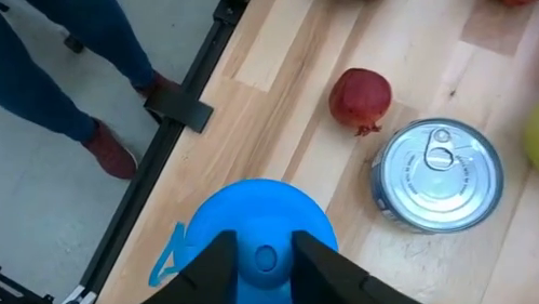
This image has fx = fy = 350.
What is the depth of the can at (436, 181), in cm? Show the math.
Real size ≈ 8.3 cm
Endpoints: (433, 119), (440, 231)
Size in pixels = √((440 − 433)² + (231 − 119)²) = 112 px
Depth = focal length × real size ÷ size in pixels = 350 × 8.3 ÷ 112 = 25.9 cm
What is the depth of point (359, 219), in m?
0.29
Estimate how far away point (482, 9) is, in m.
0.30
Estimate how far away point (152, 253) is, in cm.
30.2
